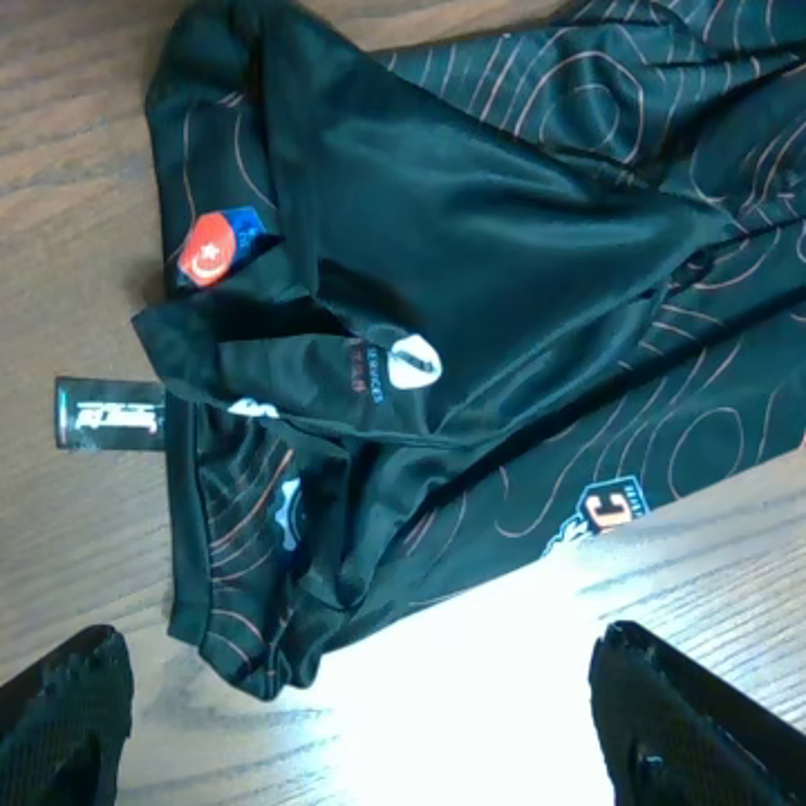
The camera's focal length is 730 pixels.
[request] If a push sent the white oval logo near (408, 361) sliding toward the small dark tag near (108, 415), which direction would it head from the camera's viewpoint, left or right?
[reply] Left.
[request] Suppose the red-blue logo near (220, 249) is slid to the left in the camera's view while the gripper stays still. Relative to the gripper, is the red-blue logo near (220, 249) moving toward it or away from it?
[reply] Away from it.
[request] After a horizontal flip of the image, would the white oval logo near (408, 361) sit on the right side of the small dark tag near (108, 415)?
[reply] No.
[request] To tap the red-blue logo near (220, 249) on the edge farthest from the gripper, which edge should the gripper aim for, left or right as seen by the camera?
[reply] Left.
